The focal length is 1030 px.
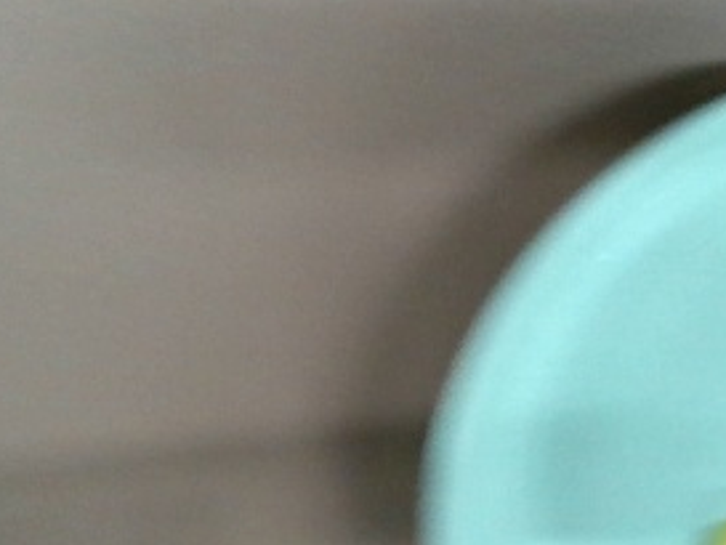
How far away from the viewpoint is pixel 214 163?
0.218 m

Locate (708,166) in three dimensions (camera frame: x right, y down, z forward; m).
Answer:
(0.073, -0.023, 0.212)

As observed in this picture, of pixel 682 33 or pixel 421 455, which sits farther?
pixel 421 455

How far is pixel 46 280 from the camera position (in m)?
0.223

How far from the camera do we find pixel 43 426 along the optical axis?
233mm

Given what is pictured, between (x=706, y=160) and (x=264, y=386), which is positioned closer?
(x=706, y=160)

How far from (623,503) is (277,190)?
11.2 cm

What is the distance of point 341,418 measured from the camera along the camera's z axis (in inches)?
9.38

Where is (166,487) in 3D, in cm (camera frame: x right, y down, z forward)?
(-4.5, 5.0, 24.0)

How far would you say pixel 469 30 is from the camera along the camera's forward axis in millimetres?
213

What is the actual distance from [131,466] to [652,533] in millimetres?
127

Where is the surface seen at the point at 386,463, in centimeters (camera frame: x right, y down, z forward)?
(0.6, 4.6, 24.3)

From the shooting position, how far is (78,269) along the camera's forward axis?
0.222 m

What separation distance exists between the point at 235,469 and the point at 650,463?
99mm

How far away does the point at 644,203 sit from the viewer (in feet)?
0.694

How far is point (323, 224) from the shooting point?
22.4 cm

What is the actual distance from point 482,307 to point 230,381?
2.31 inches

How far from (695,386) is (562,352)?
38 mm

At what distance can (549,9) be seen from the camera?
213 millimetres

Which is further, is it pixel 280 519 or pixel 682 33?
pixel 280 519

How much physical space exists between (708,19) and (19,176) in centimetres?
14.5
